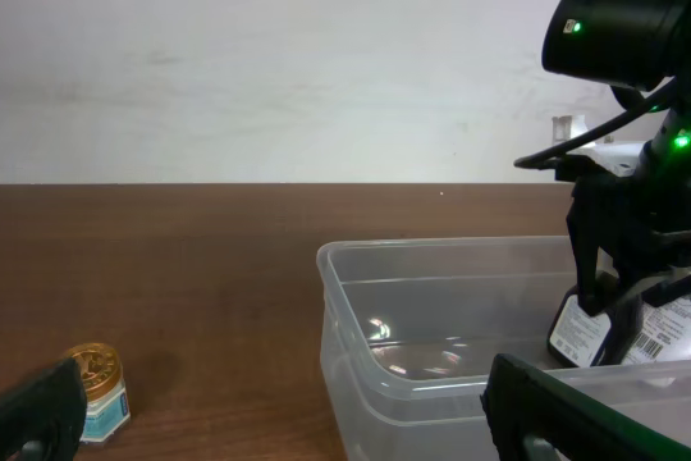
**whats the distance to the container at pixel [439, 302] from the gripper fingers
1. 14.2 cm 2. 7.6 cm 3. 26.7 cm 4. 50.0 cm**
3. 26.7 cm

**Tell me the sideways offset of the small gold-lidded jar relative to the end effector.
1. right: 11.6 cm 2. left: 11.6 cm**
2. left: 11.6 cm

**how far till the fingertips are even with the small gold-lidded jar
1. 8.0 cm 2. 11.9 cm**
2. 11.9 cm

